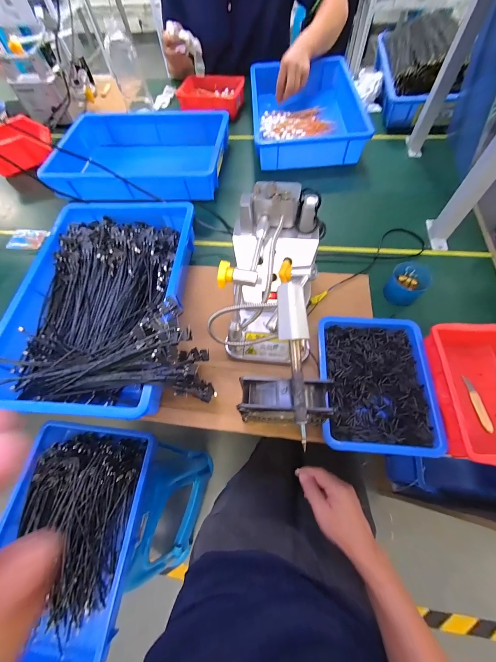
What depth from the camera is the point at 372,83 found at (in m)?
0.797

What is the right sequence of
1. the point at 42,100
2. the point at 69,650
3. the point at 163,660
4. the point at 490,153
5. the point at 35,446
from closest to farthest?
the point at 163,660 < the point at 490,153 < the point at 69,650 < the point at 35,446 < the point at 42,100

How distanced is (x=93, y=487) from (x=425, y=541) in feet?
4.873

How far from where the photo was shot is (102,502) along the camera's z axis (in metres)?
0.552

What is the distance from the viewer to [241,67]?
921mm

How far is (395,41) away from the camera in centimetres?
79.5

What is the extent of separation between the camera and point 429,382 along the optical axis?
15.91 inches

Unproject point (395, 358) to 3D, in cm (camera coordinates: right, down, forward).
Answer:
(24.9, 4.6, 43.3)

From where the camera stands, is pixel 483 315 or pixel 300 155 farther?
pixel 300 155

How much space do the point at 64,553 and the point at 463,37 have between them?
1.317 metres

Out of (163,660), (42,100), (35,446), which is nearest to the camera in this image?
(163,660)

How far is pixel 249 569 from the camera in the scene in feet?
1.378

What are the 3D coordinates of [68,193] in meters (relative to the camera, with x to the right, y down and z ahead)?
(-0.440, -0.338, 0.629)

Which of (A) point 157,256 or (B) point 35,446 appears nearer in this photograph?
(A) point 157,256

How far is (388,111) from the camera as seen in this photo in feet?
2.418

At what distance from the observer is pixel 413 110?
0.697m

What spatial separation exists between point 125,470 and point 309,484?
41.7cm

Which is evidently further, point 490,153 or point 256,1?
point 256,1

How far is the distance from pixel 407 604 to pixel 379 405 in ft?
0.812

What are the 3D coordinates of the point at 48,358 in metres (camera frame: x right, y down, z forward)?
(-0.349, 0.049, 0.449)

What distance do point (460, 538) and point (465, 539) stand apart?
0.066ft

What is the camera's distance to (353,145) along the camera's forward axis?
0.639 m

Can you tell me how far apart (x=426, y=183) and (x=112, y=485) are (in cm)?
103.8
